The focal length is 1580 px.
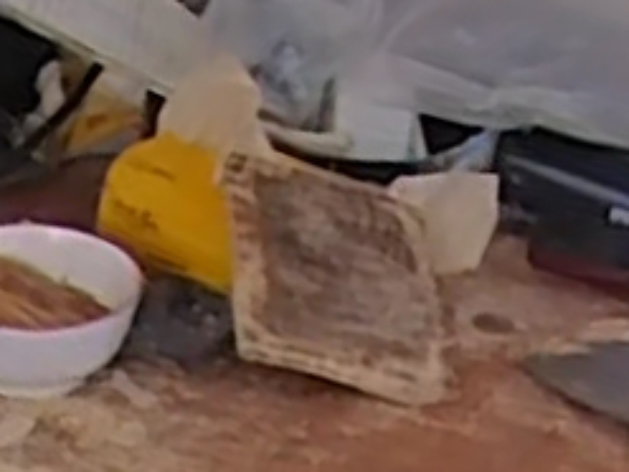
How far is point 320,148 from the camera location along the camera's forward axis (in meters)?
1.069

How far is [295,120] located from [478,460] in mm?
308

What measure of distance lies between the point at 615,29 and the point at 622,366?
0.228 meters

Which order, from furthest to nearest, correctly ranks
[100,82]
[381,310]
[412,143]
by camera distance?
[100,82] > [412,143] > [381,310]

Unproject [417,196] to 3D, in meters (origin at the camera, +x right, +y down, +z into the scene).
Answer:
(0.068, -0.026, 1.052)

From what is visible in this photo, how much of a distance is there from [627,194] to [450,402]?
0.888 feet

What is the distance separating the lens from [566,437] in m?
0.903

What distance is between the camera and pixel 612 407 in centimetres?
92.6

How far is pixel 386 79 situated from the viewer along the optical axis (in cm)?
107.5

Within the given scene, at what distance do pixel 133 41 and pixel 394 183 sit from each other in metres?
0.231

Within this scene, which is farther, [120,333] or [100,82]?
[100,82]

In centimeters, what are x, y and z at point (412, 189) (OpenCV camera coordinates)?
(6.5, -3.1, 105.3)

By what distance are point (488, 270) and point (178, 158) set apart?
22.7cm

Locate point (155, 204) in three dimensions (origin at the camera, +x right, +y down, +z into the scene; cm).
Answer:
(-10.2, -2.0, 101.3)

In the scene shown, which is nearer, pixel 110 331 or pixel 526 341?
pixel 110 331

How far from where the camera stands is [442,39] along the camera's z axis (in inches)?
41.94

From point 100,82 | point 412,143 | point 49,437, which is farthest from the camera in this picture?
point 100,82

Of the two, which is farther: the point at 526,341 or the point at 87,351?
the point at 526,341

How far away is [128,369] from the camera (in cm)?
91.6

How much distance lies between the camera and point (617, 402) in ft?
3.057

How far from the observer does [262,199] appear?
3.157 ft

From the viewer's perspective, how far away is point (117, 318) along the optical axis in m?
0.887

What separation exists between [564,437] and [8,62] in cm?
61.0
